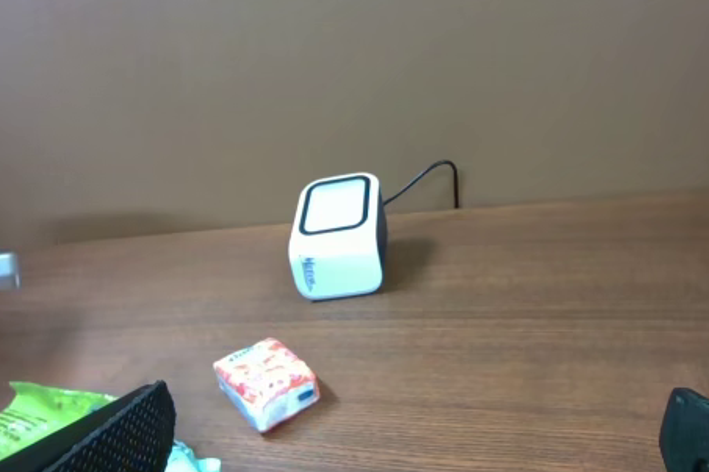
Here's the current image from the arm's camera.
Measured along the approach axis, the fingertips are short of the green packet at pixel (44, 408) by 0.220 m.
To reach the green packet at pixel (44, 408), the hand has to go left.
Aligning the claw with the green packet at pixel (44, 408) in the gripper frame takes 0.289 m to the left and 0.219 m down.
